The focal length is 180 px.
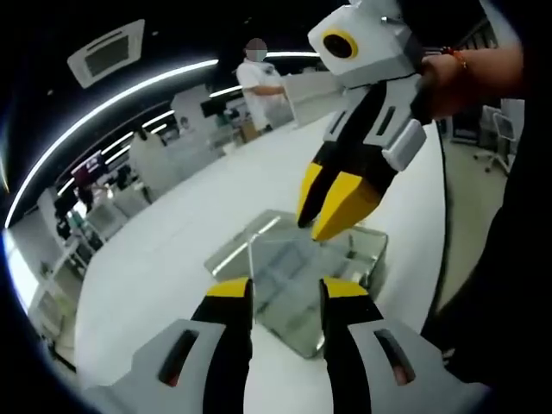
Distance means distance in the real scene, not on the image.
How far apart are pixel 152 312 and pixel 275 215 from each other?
32.6 centimetres

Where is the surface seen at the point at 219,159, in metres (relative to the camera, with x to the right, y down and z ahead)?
(-0.422, -0.269, 1.139)

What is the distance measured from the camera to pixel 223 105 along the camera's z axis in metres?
3.613

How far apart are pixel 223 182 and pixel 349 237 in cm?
57.5

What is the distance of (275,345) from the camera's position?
16.5 cm

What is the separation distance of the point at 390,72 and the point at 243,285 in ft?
0.548

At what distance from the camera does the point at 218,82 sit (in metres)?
3.826

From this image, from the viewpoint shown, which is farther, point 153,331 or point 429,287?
point 153,331

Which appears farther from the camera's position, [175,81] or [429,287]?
[175,81]

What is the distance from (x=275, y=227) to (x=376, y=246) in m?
0.178

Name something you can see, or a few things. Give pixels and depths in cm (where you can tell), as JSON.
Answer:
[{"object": "thin clear divider", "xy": [280, 259]}, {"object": "person", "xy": [259, 73], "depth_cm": 123.2}, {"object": "clear plastic guide fixture", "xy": [366, 251]}, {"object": "white table", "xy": [164, 251], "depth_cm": 40.8}]

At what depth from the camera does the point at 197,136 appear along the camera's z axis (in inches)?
44.22

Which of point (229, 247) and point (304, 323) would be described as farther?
point (229, 247)

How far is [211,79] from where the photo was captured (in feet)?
12.240

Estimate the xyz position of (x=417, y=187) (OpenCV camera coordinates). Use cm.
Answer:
(27.3, -2.7, 29.9)

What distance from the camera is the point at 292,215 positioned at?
0.317 m

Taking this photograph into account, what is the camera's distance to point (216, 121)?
361.7 centimetres

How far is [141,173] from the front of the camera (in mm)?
1588
